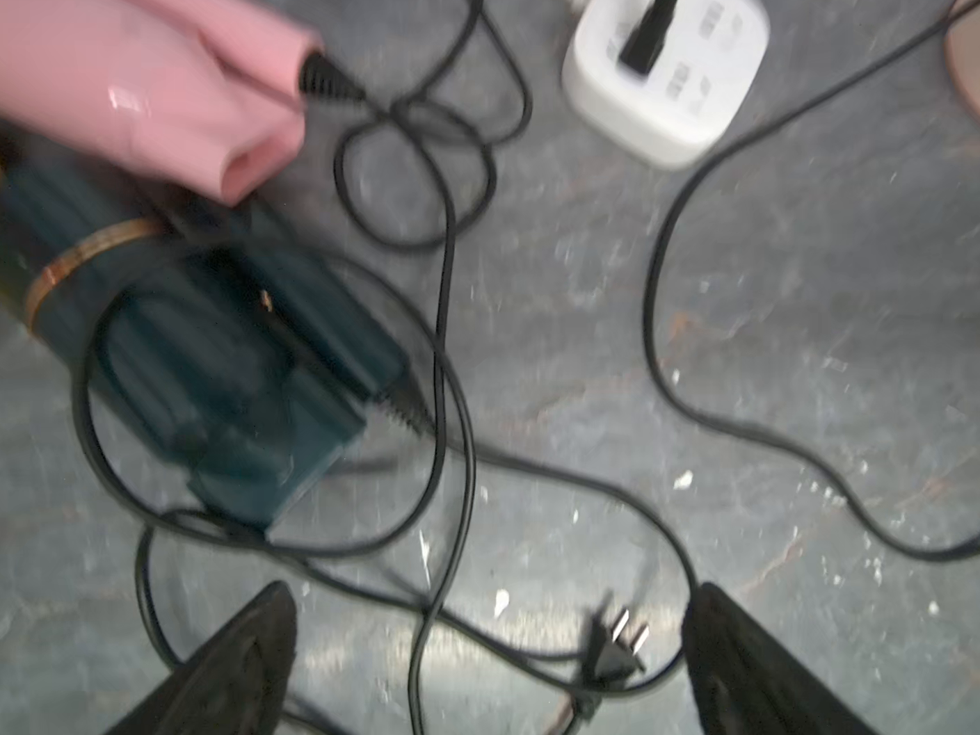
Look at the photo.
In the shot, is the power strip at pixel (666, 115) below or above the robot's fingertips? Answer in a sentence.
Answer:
In the shot, the power strip at pixel (666, 115) is above the robot's fingertips.
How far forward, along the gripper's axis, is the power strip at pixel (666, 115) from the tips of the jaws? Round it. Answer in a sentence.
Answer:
The forward distance from the fingertips along the approach axis to the power strip at pixel (666, 115) is 0.21 m.
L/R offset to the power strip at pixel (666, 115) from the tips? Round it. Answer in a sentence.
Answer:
In the left-right direction, the power strip at pixel (666, 115) is displaced from the claw by 0.09 m right.
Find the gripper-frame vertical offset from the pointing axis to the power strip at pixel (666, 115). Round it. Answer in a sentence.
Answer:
The gripper's vertical error to the power strip at pixel (666, 115), expressed in its own frame, is 0.07 m up.
